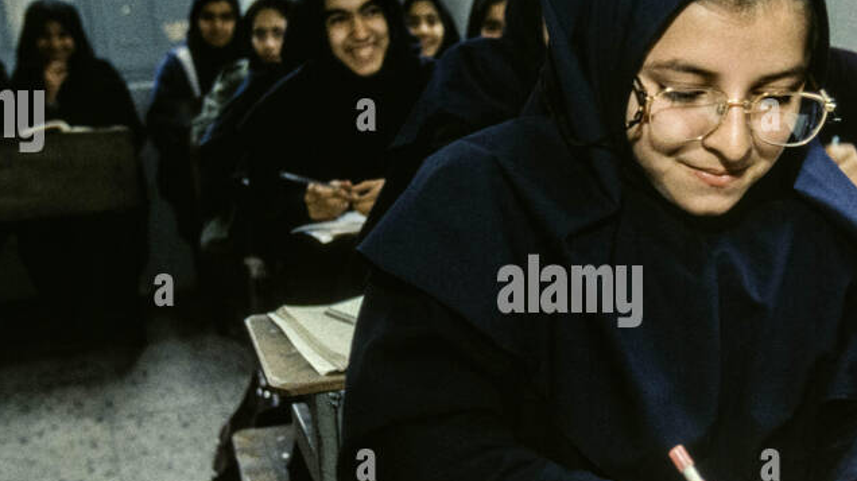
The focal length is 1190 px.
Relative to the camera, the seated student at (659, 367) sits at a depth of 759 mm.
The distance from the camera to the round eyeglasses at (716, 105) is 743 mm.
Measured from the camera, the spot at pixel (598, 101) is 767 mm away.
